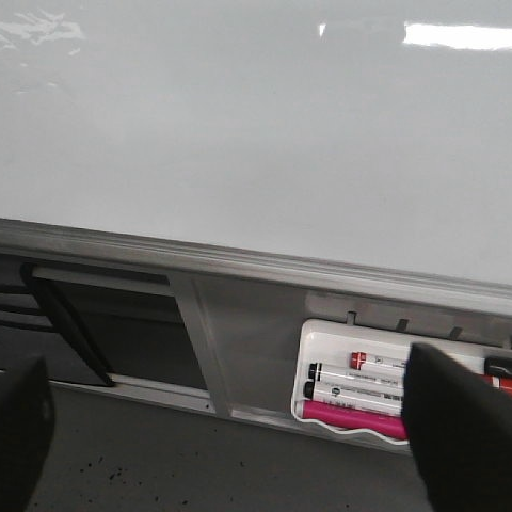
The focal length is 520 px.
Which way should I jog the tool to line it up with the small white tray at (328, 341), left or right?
Right.
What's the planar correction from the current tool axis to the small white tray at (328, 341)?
8.5 cm to the right and 15.6 cm down.
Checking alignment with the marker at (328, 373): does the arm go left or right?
Right.
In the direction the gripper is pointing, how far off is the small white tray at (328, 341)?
About 27.7 cm.
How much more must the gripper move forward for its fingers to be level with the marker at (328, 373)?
About 25.8 cm.
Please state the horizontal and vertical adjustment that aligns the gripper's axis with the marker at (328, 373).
8.2 cm to the right and 17.4 cm down.
